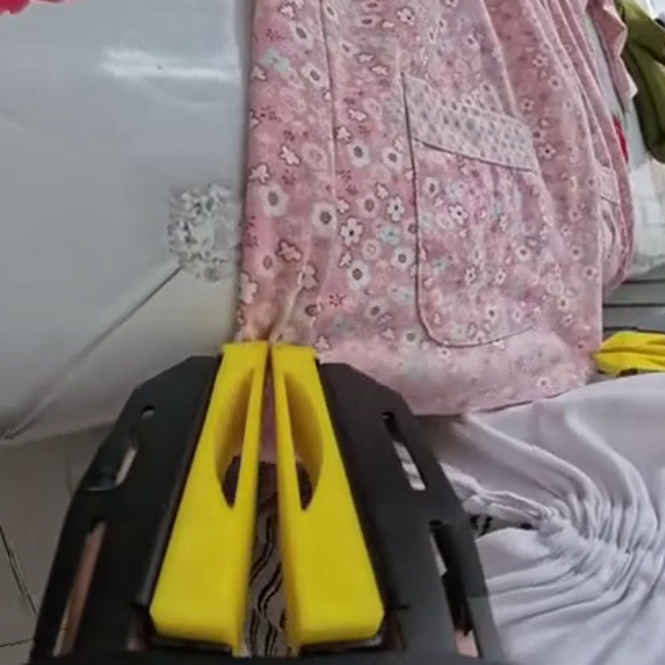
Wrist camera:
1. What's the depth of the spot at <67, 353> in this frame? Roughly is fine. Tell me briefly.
The camera sees the spot at <67, 353> at a depth of 14 centimetres.
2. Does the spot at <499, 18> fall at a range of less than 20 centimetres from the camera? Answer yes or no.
no
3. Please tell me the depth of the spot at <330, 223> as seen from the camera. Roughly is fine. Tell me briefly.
Seen from the camera, the spot at <330, 223> lies at a depth of 21 centimetres.
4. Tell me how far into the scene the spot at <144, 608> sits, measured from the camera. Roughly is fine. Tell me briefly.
Relative to the camera, the spot at <144, 608> sits at a depth of 6 centimetres.
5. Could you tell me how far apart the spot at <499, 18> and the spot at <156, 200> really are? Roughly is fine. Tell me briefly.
The spot at <499, 18> and the spot at <156, 200> are 37 centimetres apart.
